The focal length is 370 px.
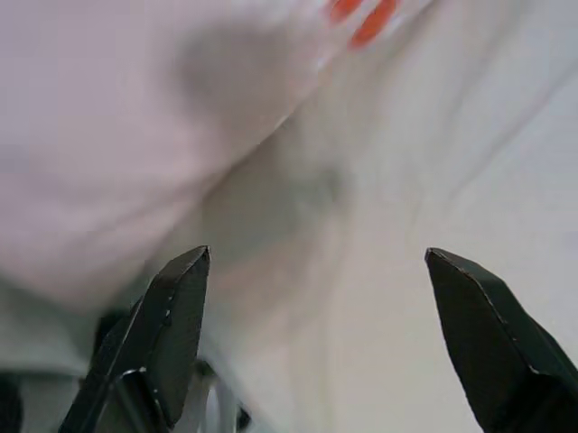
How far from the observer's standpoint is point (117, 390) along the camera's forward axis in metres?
0.063

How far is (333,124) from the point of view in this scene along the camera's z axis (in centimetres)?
24.8

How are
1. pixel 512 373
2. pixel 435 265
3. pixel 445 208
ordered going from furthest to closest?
pixel 445 208 > pixel 435 265 > pixel 512 373

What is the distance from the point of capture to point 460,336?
0.293 feet

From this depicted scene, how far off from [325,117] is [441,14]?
0.368 feet

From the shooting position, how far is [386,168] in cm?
24.1

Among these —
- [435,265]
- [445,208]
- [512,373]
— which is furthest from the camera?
[445,208]

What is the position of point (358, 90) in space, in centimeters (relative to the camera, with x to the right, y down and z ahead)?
(4.7, -8.4, 25.2)

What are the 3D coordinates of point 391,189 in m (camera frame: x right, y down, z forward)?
(0.066, -0.014, 0.238)

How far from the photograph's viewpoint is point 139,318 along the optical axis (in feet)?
0.240

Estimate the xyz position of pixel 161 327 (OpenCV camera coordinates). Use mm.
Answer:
(-25, 23, 72)

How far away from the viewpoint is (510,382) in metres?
0.070

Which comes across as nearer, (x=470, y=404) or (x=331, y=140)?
(x=470, y=404)

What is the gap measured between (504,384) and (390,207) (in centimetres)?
17.0

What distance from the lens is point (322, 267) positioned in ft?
0.769

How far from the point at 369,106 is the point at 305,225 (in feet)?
0.306

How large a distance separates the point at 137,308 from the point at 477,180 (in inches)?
8.74

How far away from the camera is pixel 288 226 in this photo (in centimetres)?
23.6

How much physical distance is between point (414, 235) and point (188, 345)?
7.12 inches

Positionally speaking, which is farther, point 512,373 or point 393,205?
point 393,205

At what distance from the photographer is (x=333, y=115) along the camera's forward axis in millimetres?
250

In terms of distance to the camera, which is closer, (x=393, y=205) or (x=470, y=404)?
(x=470, y=404)

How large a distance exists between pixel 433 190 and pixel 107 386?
21.6cm
